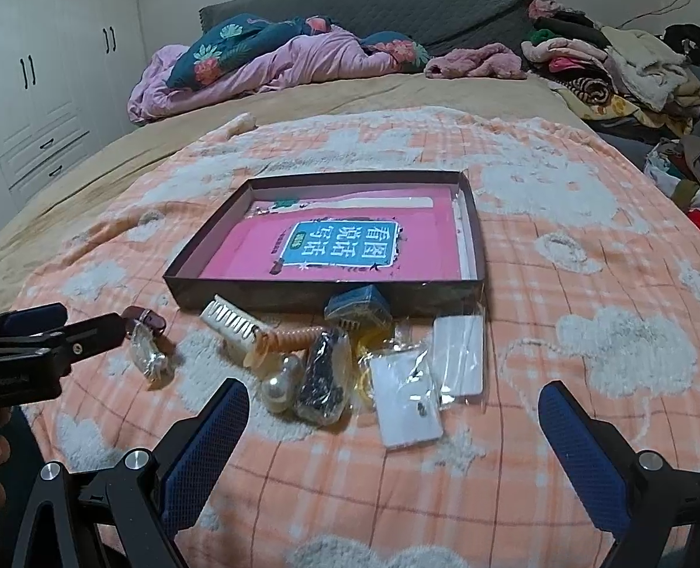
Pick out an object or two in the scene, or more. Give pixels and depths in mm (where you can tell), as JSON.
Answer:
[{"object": "clear plastic packet", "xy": [149, 360]}, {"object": "white earring card", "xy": [409, 410], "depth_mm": 223}, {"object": "shallow dark box", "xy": [187, 281], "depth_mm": 321}, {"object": "white comb clip", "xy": [231, 325], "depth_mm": 281}]

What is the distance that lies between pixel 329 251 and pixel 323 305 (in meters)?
0.090

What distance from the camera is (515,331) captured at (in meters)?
0.268

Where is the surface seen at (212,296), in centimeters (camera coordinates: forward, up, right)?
(32.5, -1.1, -13.1)

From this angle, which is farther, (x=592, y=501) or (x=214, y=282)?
(x=214, y=282)

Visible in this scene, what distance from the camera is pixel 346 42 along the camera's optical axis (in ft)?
4.437

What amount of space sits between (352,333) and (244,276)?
157 millimetres

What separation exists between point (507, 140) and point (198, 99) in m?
1.420

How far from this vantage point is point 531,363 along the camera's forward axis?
24.3cm

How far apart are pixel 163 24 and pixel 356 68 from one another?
2.002 m

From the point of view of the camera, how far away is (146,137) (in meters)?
1.181

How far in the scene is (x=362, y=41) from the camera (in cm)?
139.9

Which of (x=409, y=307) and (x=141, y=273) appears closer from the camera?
(x=409, y=307)

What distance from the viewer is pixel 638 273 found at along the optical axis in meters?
0.289

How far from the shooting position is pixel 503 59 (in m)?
1.180

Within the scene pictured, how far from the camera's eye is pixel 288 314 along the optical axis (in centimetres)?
32.2

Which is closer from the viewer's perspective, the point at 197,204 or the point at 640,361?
the point at 640,361

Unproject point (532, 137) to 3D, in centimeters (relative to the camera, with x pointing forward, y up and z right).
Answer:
(61.6, 30.1, 36.1)
